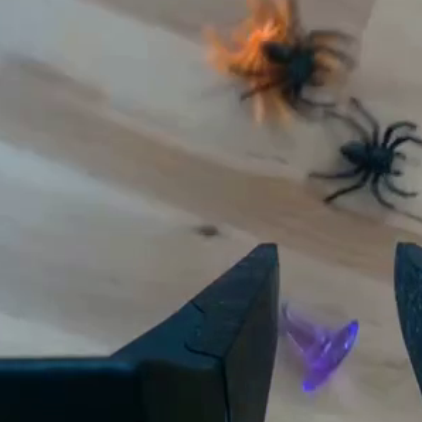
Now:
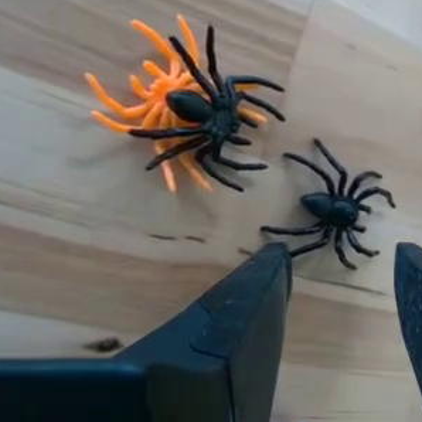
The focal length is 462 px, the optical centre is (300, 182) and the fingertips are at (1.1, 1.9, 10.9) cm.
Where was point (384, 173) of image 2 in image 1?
out of view
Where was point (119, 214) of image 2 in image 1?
[222, 134]
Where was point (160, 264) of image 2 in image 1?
[251, 176]
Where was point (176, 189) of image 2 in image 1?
[263, 118]
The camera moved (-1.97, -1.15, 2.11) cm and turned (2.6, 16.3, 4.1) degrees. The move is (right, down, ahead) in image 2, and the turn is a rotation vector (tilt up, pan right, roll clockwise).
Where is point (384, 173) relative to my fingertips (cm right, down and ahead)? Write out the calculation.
Match in image 1: out of view, so can't triangulate
Depth by eye ~ 12.1 cm
Right of the camera = (x - centre x) * depth / focal length = (384 - 300) * 12.1 / 462 = 2.2 cm
Down from the camera = (y - centre y) * depth / focal length = (173 - 182) * 12.1 / 462 = -0.2 cm
Offset = (right, down, depth) - fingertips = (2.2, -0.2, 12.1) - (1.1, 1.9, 10.9) = (1.1, -2.1, 1.2) cm
Is that point where the fingertips would close? no
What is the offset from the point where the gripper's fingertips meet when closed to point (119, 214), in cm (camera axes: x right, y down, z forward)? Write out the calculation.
Match in image 1: (222, 134)
Lens distortion: small
Without the rotation = (222, 134) rotated by (-2.6, -16.3, -4.1) degrees = (74, 163)
Shift in y = 163 - 214 = -51 px
Pixels from centre = 163 - 182 = -19 px
Depth = (focal length * move down - pixels from centre * move ahead) / shift = (462 * (-1.15) - (-19) * 2.11) / (-51) = (-531.3 - (-40.09)) / (-51) = -491.21 / (-51) = 9.6 cm
Right of the camera = (x - centre x) * depth / focal length = (119 - 300) * 9.6 / 462 = -3.8 cm
Down from the camera = (y - centre y) * depth / focal length = (214 - 182) * 9.6 / 462 = 0.7 cm
Offset = (right, down, depth) - fingertips = (-3.8, 0.7, 9.6) - (1.1, 1.9, 10.9) = (-4.9, -1.2, -1.3) cm
Is that point where the fingertips would close? maybe
